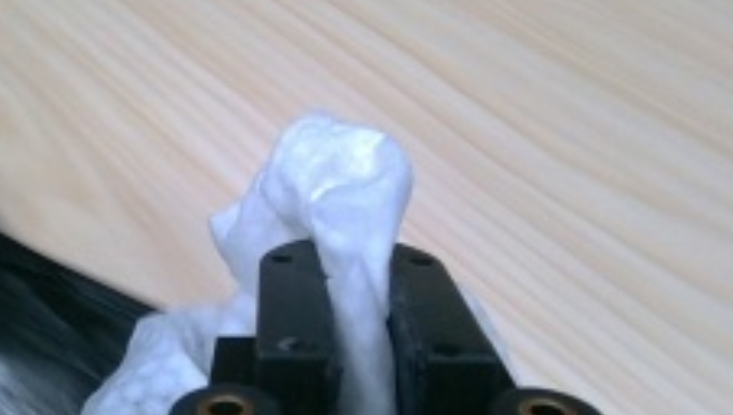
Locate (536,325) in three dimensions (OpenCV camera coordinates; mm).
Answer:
(40, 28, 172)

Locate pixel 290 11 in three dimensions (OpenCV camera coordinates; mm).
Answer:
(-27, -66, 241)

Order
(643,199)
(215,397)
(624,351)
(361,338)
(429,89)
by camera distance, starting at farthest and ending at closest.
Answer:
(429,89) → (643,199) → (624,351) → (361,338) → (215,397)

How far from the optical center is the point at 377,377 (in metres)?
0.085

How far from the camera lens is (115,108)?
8.02 inches

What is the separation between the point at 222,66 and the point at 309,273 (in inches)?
5.83

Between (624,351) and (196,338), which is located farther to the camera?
(624,351)

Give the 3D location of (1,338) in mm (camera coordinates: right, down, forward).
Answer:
(-68, 25, 124)

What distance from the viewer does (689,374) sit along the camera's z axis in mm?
169

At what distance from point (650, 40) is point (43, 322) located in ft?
0.687

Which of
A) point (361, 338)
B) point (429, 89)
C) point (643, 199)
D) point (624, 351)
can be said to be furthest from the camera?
point (429, 89)

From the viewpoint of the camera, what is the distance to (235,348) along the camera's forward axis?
0.082m

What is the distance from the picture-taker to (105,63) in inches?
8.52

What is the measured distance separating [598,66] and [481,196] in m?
0.071

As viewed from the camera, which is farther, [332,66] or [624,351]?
[332,66]

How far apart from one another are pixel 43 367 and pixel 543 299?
116 mm

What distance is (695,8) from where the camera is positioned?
263 millimetres

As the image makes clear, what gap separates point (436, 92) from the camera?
0.728ft

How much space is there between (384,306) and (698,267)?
12.8 cm

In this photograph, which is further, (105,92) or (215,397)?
(105,92)

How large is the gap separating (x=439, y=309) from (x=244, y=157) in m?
0.125

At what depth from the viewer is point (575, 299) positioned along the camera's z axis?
17.8 centimetres

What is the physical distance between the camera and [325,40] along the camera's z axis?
0.233 meters
